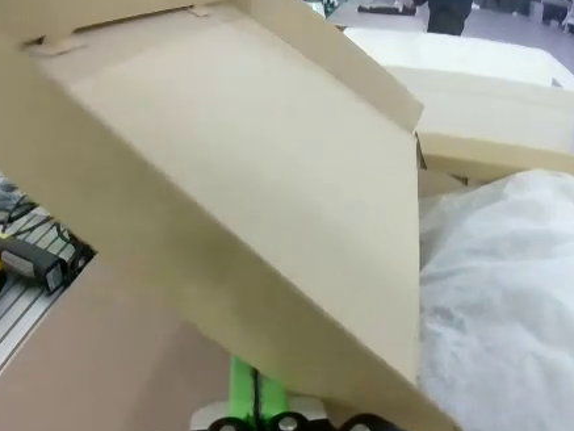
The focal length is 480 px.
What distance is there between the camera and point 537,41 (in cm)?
486.6

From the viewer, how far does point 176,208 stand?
0.098m

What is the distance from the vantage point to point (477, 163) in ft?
1.349

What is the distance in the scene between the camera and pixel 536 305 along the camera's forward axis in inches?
9.94

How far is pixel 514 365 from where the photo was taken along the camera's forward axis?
0.764 ft

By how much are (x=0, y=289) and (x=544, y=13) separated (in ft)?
20.286

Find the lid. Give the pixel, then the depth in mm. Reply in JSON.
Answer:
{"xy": [195, 124], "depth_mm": 195}

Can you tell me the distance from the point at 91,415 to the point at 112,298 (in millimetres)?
132

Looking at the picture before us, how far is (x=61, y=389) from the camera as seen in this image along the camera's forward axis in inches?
12.81

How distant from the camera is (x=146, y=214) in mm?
100

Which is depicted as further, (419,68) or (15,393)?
(419,68)

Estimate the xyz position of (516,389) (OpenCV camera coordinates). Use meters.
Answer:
(0.122, 0.091, 0.220)

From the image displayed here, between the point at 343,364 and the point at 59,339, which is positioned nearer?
the point at 343,364

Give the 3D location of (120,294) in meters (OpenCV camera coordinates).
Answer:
(-0.154, 0.074, 0.420)

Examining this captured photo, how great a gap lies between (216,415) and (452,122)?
54.7 centimetres

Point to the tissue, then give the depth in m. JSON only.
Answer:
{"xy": [535, 280], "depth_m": 0.266}

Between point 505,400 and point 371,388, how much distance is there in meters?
0.148

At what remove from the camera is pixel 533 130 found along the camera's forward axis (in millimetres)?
547

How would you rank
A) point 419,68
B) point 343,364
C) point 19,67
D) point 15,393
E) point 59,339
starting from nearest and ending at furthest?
point 19,67
point 343,364
point 15,393
point 59,339
point 419,68
